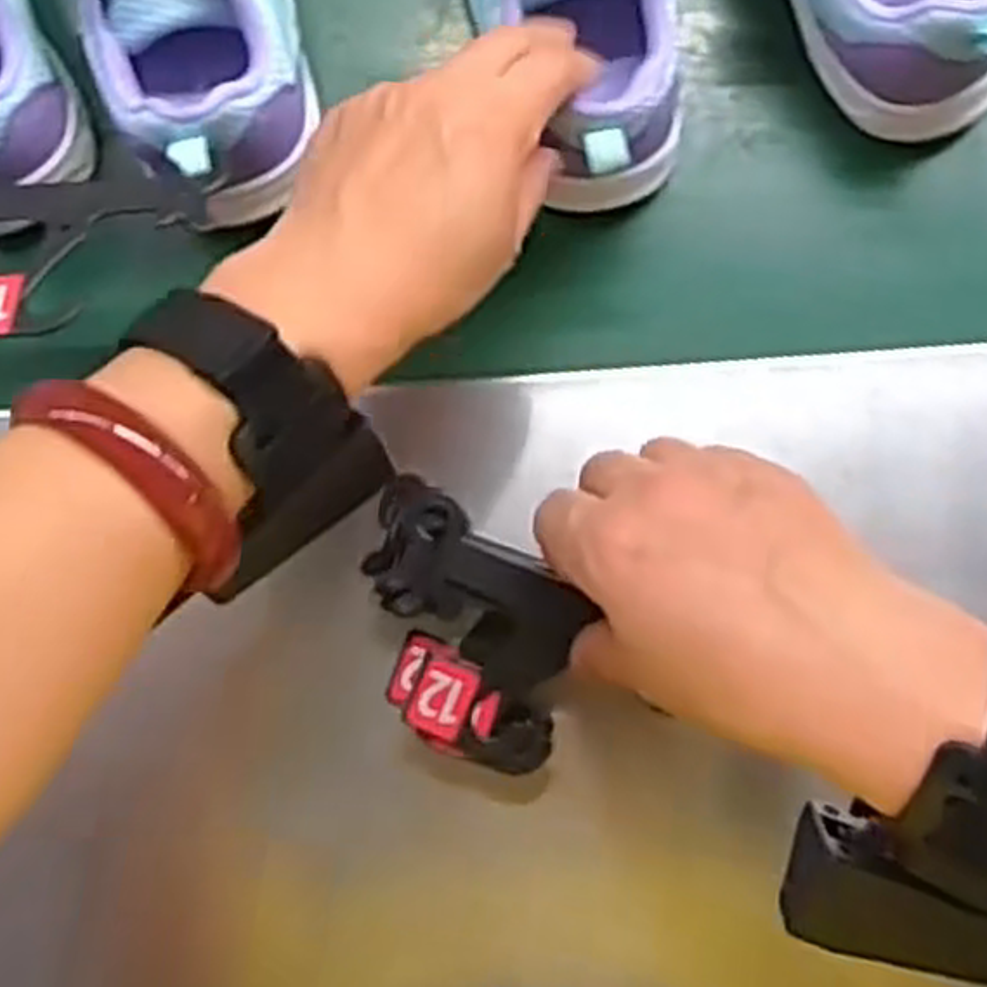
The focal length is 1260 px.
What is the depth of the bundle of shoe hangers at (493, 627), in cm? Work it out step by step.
Endpoints: (398, 475), (528, 775)
Physical span ≈ 10.9 cm
Span in pixels = √((528 - 398)² + (775 - 475)²) = 327 px
Depth = focal length × physical span / span in pixels = 1260 × 10.9 / 327 = 42.0 cm
